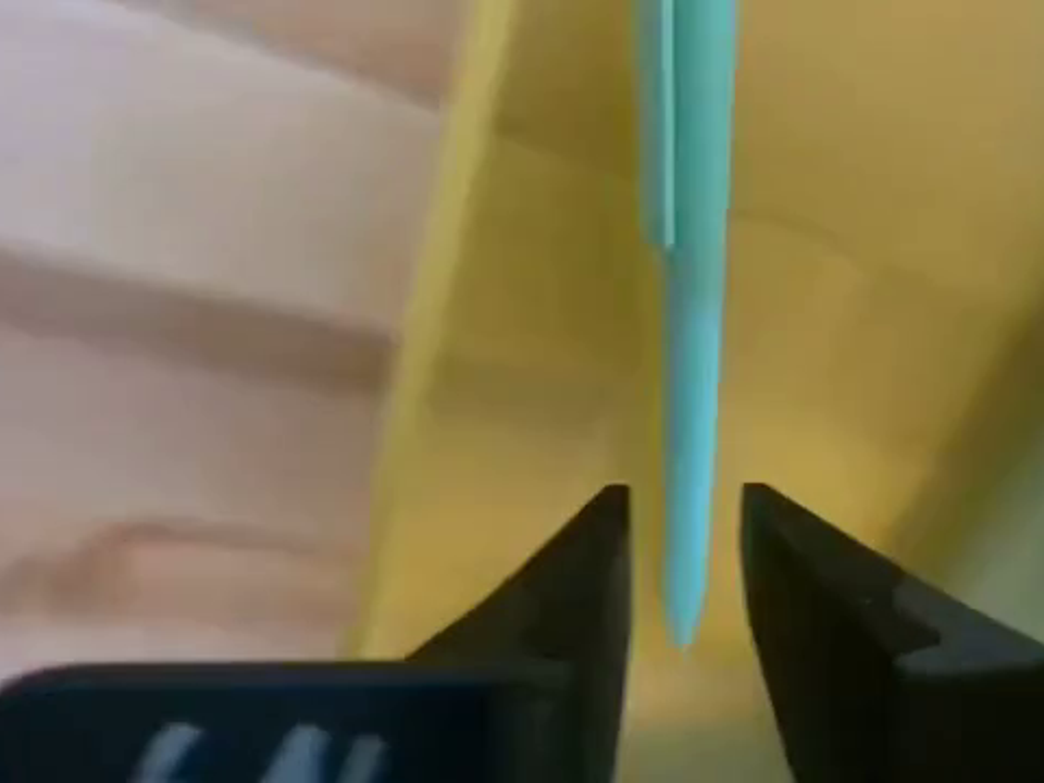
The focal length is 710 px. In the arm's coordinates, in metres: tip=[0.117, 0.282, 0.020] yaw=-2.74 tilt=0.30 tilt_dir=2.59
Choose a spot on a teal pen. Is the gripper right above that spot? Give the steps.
Teal pen: at (684, 327)
Going straight down, the gripper lands at: (657, 412)
Error right in the picture ≈ 0.004 m
Error up in the picture ≈ 0.018 m
Picture right, in the arm's axes = (cos(yaw), sin(yaw)) = (cos(-2.74), sin(-2.74)) = (-0.920, -0.391)
Picture up, in the arm's axes = (-sin(yaw), cos(yaw)) = (0.391, -0.920)
Move = error right · picture right + error up · picture up = 0.004 · (-0.920, -0.391) + 0.018 · (0.391, -0.920) = (0.003, -0.018) m
Target = tip + move = (0.117, 0.282) + (0.003, -0.018) = (0.120, 0.264) m
Distance to move = √(0.003² + (-0.018)²) = 0.018 m
Lined up (within 0.02 m)? 0.018 < 0.02, so yes
